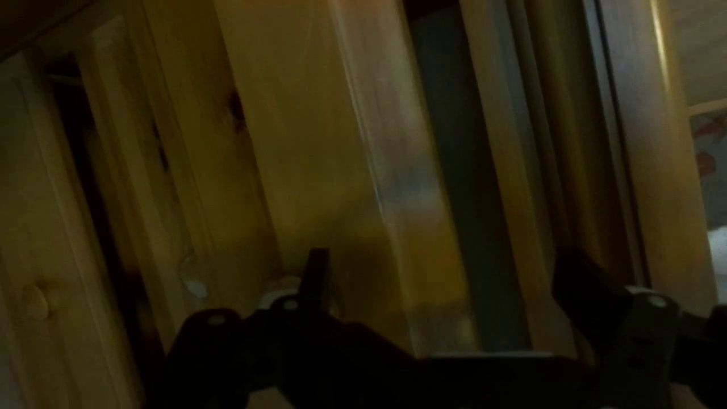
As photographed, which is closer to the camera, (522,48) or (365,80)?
(365,80)

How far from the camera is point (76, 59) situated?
1.463 ft

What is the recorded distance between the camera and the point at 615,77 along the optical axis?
0.223 metres

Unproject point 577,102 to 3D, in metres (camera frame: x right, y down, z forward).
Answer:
(0.123, -0.061, 0.243)

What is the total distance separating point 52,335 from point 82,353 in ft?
0.169

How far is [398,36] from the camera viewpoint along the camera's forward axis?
0.179 metres

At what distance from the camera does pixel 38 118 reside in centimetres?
44.0

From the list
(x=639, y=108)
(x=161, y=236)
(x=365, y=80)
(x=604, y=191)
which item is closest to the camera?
(x=365, y=80)

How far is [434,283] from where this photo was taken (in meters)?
0.183

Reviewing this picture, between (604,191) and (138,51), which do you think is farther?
(138,51)

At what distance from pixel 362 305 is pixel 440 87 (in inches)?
7.43

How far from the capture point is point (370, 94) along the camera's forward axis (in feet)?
0.573

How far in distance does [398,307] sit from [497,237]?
6.27 inches

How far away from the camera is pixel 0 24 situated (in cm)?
49.9

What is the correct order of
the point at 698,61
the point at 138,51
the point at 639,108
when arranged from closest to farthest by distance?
1. the point at 639,108
2. the point at 138,51
3. the point at 698,61

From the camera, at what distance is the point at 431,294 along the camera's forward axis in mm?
183

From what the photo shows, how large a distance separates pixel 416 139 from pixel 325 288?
79 mm

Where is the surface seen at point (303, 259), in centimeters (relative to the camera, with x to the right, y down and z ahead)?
(-2.9, 2.5, 19.6)

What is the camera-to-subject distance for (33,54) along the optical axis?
442 mm

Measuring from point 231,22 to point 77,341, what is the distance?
18.05 inches

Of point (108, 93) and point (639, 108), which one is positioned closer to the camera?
point (639, 108)

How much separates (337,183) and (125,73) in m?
0.341

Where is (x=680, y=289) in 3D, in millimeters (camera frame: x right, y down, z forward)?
(171, 45, 226)
